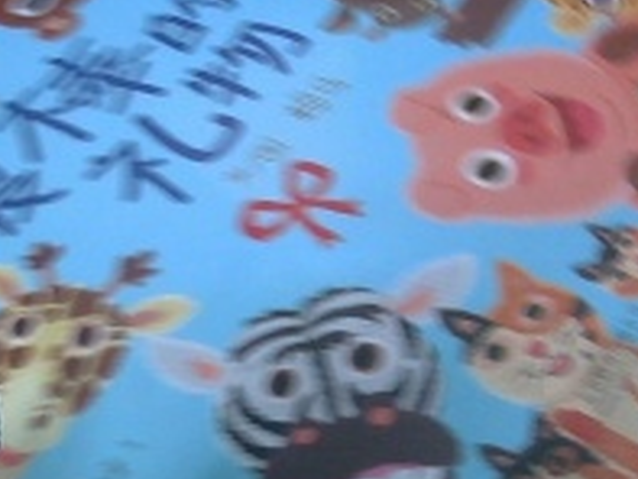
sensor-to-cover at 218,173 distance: 18 cm.
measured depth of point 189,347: 15 cm.
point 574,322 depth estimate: 15 cm.
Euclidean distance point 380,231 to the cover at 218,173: 5 cm.
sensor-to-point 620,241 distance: 16 cm.
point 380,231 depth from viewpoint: 17 cm.
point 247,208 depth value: 17 cm.
